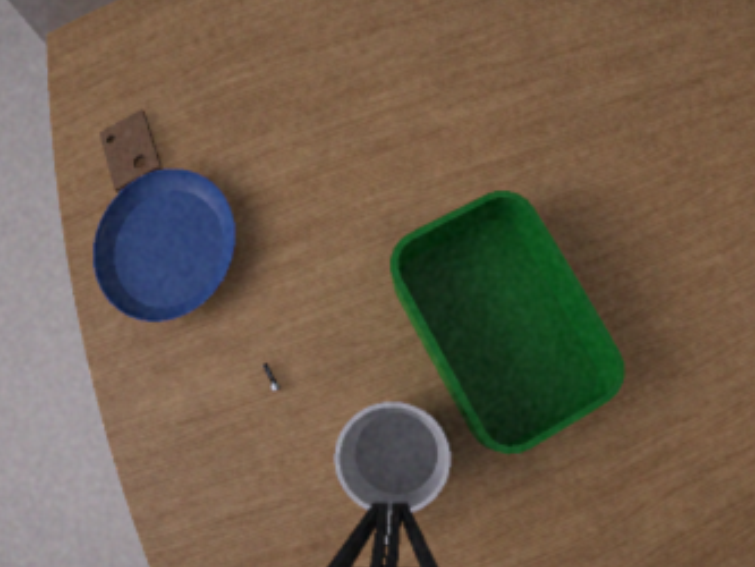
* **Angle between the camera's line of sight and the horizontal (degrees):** 76
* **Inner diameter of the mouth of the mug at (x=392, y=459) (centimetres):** 8
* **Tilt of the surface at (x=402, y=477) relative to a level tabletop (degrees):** 1
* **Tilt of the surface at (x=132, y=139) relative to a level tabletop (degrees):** 0
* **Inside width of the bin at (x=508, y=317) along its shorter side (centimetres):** 13
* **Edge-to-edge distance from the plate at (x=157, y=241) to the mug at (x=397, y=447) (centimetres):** 19
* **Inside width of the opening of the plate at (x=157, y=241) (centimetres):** 16
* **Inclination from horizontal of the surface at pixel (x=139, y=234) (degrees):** 0
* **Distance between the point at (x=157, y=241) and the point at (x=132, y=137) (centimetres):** 14
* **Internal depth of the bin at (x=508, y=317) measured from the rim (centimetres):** 6
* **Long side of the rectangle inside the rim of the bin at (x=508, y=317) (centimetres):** 20
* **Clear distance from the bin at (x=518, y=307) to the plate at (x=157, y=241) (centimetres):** 16
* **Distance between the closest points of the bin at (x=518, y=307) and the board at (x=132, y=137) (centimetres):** 29
